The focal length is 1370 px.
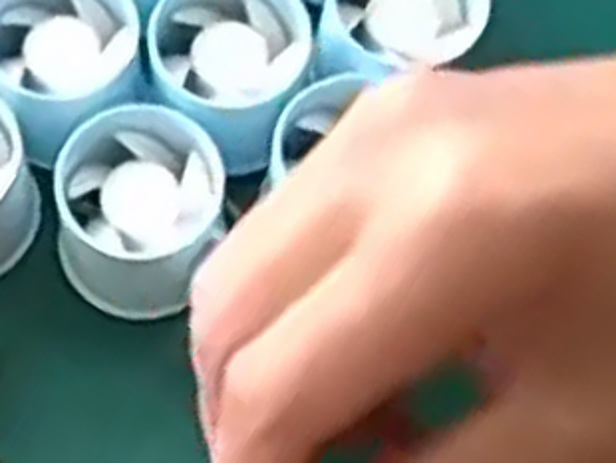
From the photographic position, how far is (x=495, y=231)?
8.71 inches

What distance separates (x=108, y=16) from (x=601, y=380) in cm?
25.8

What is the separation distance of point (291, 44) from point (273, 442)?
0.242 metres

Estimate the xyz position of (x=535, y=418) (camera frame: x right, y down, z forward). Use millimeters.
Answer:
(39, 32, 244)

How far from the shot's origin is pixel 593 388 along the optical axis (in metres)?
0.242

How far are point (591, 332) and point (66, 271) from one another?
0.809 ft

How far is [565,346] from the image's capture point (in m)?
0.236

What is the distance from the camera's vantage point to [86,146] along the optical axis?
0.428m

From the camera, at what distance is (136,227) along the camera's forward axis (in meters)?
0.423

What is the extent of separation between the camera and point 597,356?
0.786ft

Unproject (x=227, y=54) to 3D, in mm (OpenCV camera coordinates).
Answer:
(-26, -58, 448)

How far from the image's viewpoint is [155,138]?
432 millimetres

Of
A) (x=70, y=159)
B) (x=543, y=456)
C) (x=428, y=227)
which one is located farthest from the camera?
(x=70, y=159)

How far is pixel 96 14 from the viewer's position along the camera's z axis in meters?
0.450

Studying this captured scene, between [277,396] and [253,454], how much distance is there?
0.46 inches

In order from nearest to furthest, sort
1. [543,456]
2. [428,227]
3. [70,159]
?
[428,227], [543,456], [70,159]

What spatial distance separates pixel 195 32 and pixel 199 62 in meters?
0.012

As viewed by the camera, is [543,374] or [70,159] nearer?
[543,374]

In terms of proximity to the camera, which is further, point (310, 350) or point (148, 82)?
point (148, 82)

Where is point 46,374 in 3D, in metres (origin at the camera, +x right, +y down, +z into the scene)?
(-0.085, 0.047, 0.442)

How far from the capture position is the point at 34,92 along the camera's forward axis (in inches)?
16.94

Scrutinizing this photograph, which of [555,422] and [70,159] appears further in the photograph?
[70,159]

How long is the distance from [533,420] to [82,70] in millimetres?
243
